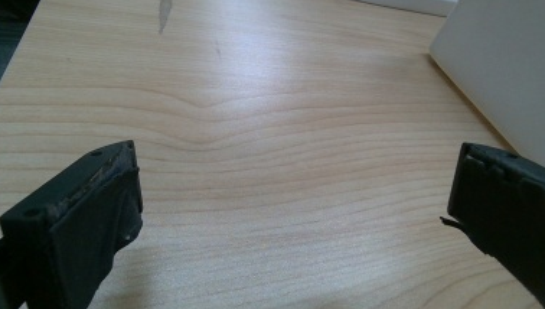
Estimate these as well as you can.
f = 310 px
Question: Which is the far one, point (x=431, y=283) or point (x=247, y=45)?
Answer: Point (x=247, y=45) is further away.

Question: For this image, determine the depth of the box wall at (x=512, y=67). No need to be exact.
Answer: It's roughly 202 mm from the lens.

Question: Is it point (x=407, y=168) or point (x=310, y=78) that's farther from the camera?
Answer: Probably point (x=310, y=78).

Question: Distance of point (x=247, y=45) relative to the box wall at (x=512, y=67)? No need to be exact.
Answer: Best guess: 171 mm.

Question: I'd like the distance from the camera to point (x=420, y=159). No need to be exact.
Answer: Roughly 180 mm from the viewpoint.

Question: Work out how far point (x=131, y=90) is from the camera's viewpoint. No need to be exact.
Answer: Around 155 mm.

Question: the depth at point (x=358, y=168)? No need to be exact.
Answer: The depth is 162 mm.

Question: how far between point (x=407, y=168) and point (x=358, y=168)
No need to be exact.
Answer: 31 mm

